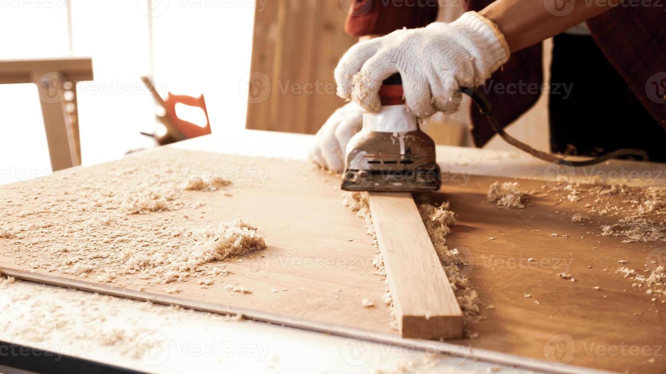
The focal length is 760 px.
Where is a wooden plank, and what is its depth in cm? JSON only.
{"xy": [414, 270], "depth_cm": 62.8}
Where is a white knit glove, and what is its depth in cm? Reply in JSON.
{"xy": [424, 63], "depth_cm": 81.5}
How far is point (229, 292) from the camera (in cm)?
61.5
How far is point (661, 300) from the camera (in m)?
0.62
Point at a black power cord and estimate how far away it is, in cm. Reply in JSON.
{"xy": [533, 151], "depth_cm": 102.7}
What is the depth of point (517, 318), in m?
0.59
